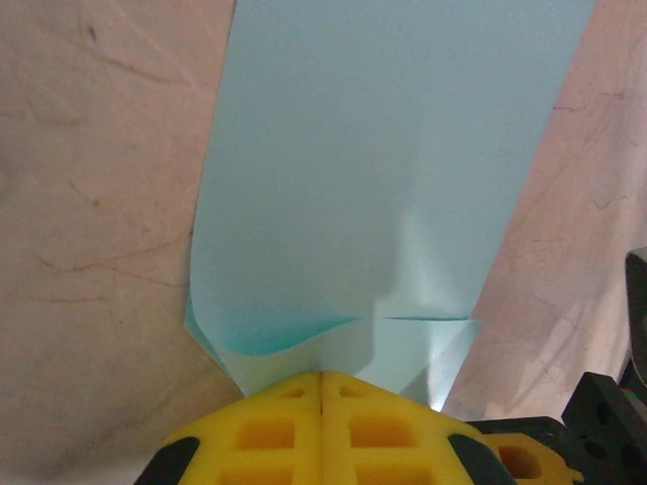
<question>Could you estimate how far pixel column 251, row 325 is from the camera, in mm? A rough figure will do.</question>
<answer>77 millimetres.</answer>
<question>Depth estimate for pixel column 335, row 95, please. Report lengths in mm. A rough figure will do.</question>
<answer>74 millimetres.</answer>
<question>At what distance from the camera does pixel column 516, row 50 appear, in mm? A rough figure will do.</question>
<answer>105 millimetres.</answer>
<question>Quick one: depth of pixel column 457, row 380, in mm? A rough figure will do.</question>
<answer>146 millimetres.</answer>
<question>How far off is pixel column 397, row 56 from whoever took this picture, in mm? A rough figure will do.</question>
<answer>81 millimetres.</answer>
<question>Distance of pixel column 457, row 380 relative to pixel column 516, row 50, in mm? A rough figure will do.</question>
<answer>110 millimetres.</answer>
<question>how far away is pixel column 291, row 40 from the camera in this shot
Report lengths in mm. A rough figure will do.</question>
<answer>66 millimetres.</answer>
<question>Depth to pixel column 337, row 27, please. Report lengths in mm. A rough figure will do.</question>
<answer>70 millimetres.</answer>
